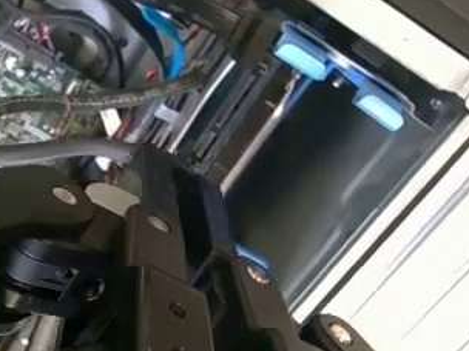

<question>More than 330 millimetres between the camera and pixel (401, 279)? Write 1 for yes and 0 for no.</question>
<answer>1</answer>
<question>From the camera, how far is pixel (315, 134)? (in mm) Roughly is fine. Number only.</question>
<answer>305</answer>
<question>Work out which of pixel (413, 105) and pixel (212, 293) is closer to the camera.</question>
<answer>pixel (212, 293)</answer>
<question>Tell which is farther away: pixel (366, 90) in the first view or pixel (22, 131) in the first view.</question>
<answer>pixel (22, 131) in the first view</answer>
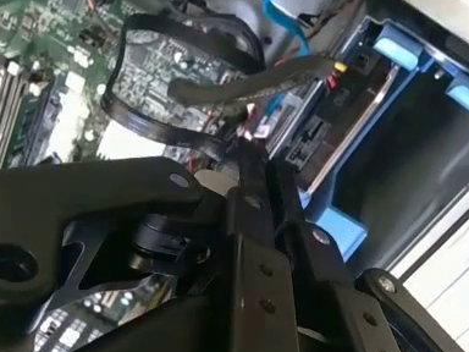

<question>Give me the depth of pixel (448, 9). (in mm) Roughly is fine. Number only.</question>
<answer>150</answer>
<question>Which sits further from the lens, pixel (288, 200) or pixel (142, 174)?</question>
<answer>pixel (288, 200)</answer>
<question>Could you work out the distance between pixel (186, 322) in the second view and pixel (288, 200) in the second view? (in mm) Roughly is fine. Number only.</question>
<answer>67</answer>
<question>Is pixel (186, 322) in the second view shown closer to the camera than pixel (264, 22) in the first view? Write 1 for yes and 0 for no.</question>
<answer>1</answer>
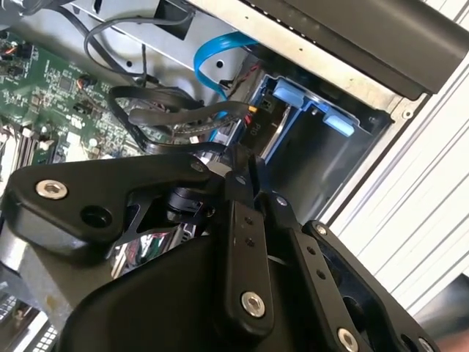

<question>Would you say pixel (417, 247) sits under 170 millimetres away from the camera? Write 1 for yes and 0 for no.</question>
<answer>0</answer>
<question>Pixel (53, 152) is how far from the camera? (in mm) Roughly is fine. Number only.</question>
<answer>323</answer>
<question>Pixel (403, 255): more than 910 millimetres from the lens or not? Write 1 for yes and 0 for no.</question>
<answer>0</answer>
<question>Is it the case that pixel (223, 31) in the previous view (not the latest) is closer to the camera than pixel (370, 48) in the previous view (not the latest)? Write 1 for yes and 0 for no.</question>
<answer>0</answer>
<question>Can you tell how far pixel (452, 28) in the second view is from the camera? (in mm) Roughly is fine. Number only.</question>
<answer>152</answer>
